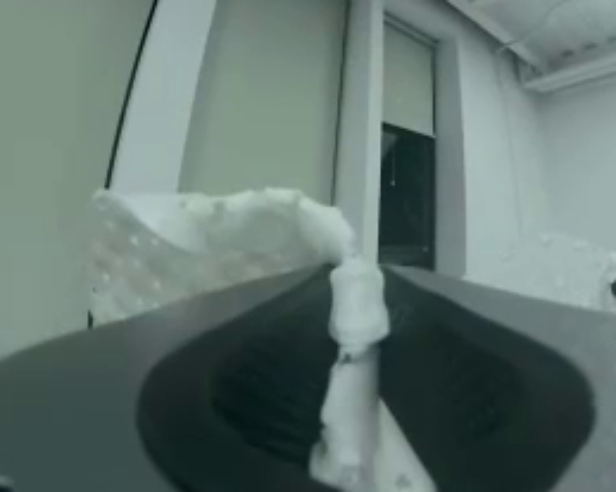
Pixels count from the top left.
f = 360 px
- Which one is less deep in the scene, the surface at (48, 229) or the surface at (445, 24)?
- The surface at (48, 229).
- I want to know how far the surface at (415, 215) is from the camera.
- About 2.2 meters.
- Please tell me the depth of the surface at (196, 98) as seen from the camera.
- About 1.2 meters.
- Tell me whether the surface at (376, 181) is closer to the camera than the surface at (151, 103).
- No.
- From where this photo was taken, how far away is the surface at (429, 250)?
- About 2.2 meters.
- For the log: distance between the surface at (151, 103) and the surface at (376, 181)?
- About 1.0 meters.
